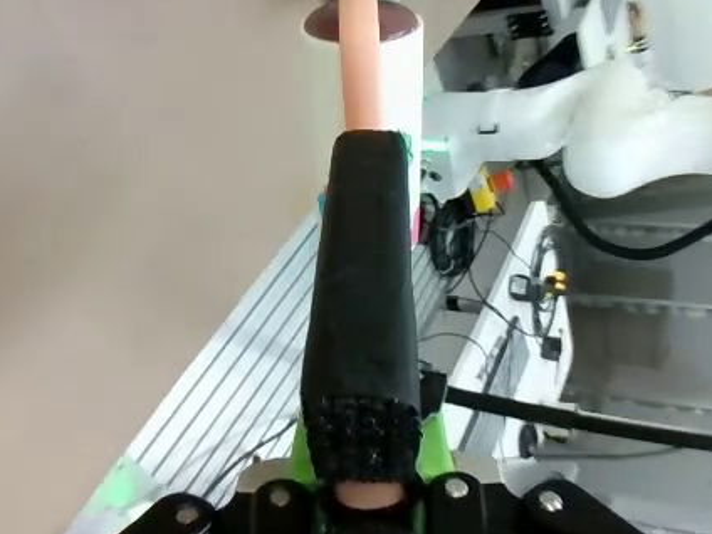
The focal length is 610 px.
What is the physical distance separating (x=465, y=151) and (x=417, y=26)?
0.76 metres

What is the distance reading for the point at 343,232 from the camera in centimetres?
13.7

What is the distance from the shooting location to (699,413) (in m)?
2.63

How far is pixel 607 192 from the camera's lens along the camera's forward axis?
770 mm

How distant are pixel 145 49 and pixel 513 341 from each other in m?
0.95

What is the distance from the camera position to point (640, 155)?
757mm

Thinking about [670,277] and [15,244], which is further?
[670,277]

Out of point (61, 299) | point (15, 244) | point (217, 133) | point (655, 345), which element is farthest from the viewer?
point (655, 345)

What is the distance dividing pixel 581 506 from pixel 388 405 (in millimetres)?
46

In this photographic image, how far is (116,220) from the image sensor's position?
42.8cm

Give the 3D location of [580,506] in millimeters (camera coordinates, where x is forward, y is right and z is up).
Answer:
(109, 44, -47)

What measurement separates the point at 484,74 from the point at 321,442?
2703 millimetres

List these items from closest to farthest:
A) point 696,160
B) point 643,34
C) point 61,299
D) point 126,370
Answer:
point 61,299
point 126,370
point 696,160
point 643,34

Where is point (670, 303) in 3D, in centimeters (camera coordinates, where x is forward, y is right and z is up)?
(304.4, 172.8, -21.9)

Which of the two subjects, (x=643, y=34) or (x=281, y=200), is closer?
(x=281, y=200)

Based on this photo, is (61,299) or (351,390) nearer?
(351,390)

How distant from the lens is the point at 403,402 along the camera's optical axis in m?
0.10

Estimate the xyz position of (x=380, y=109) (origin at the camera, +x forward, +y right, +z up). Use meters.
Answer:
(0.179, 0.008, 0.047)

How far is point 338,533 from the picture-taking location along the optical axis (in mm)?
120

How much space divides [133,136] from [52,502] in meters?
0.29

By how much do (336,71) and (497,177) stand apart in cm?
55.4

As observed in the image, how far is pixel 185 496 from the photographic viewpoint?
10.6 centimetres

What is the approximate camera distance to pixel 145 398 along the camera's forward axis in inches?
18.26
